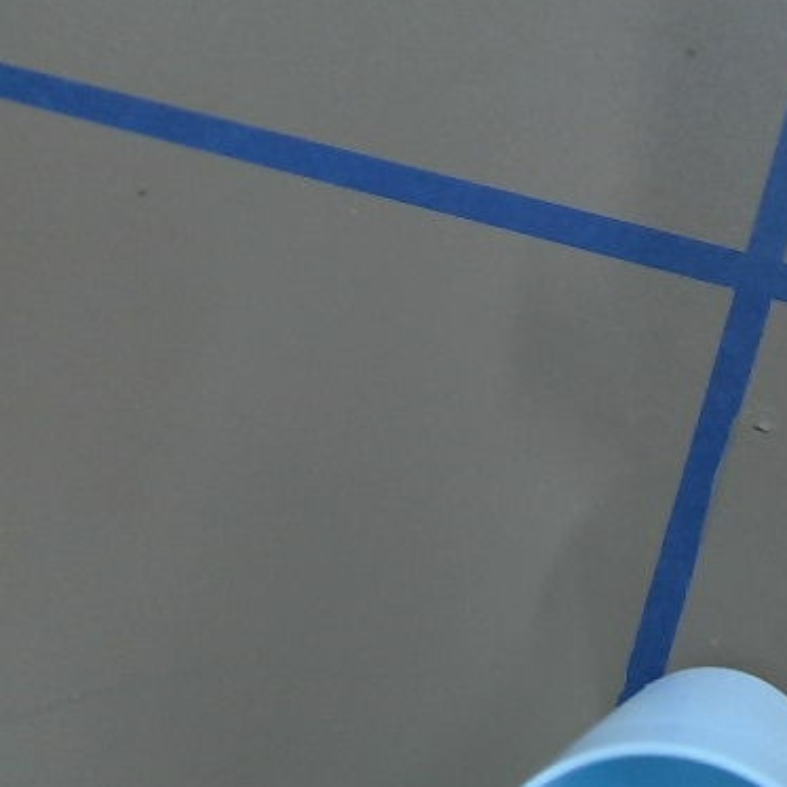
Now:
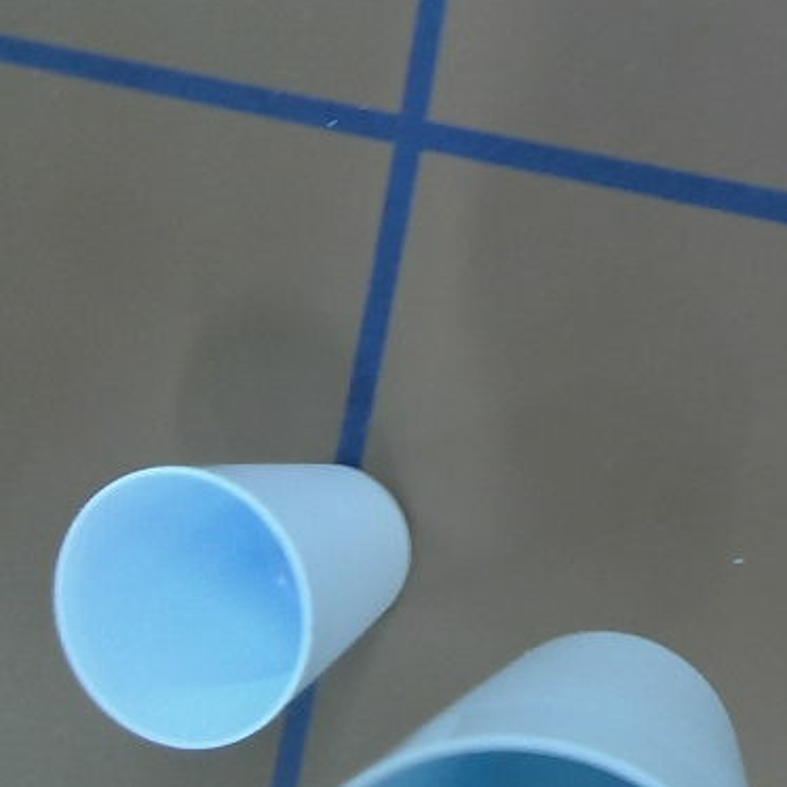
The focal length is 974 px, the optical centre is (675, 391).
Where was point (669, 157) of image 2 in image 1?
out of view
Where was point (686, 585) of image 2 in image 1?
out of view
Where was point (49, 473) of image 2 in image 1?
out of view
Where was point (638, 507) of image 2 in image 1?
out of view
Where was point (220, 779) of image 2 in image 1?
out of view
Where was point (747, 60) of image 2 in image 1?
out of view
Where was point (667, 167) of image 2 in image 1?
out of view
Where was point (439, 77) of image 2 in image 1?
out of view
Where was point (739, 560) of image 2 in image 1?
out of view
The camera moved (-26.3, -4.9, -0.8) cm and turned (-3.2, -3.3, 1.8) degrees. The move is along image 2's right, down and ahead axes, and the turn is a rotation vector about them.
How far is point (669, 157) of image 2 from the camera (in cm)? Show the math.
In image 1: out of view, so can't triangulate
Estimated depth ≈ 31.0 cm
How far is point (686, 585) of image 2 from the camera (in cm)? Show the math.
In image 1: out of view, so can't triangulate
Estimated depth ≈ 31.7 cm
